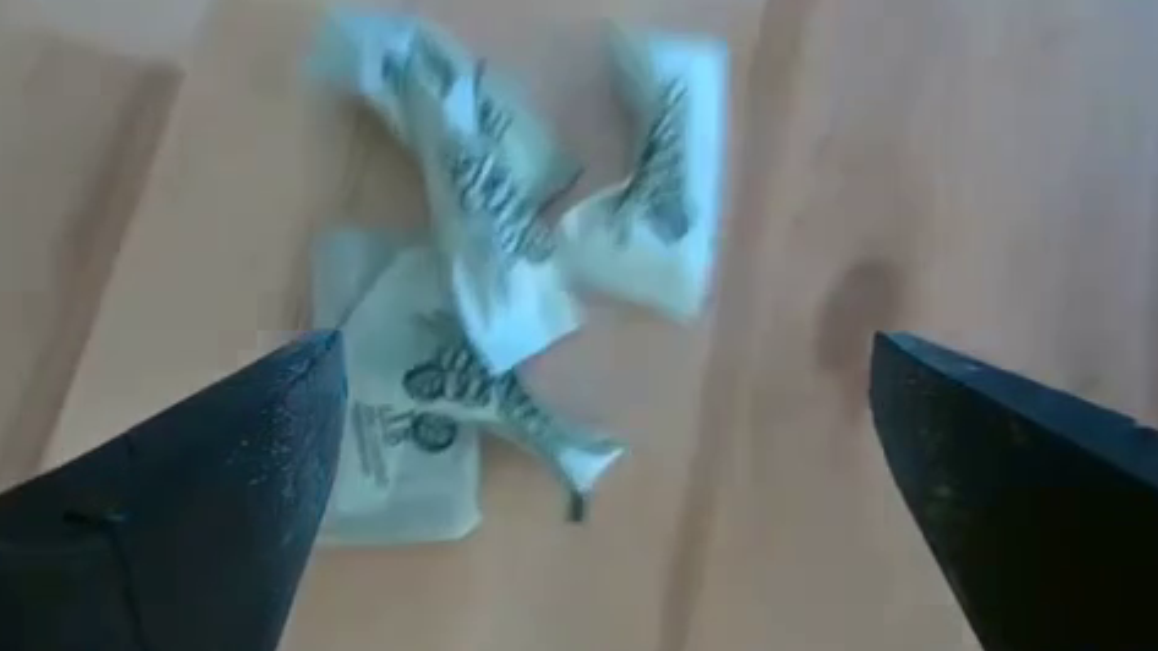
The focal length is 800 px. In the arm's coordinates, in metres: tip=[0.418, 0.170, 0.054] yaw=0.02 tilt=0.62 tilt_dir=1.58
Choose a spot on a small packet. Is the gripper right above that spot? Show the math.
Small packet: pixel (637, 233)
Going straight down, the gripper lands at: (592, 386)
Gap right in the picture ~ 0.011 m
Gap up in the picture ~ 0.032 m
Picture right, in the arm's axes = (cos(yaw), sin(yaw)) = (cos(0.02), sin(0.02)) = (1.000, 0.020)
Picture up, in the arm's axes = (-sin(yaw), cos(yaw)) = (-0.020, 1.000)
Move = gap right * picture right + gap up * picture up = 0.011 * (1.000, 0.020) + 0.032 * (-0.020, 1.000) = (0.010, 0.032) m
New position = tip + move = (0.418, 0.170) + (0.010, 0.032) = (0.428, 0.202) m
Length of the move = sqrt(0.010**2 + 0.032**2) = 0.034 m
Lined up (within 0.02 m)? 0.034 >= 0.02, so no
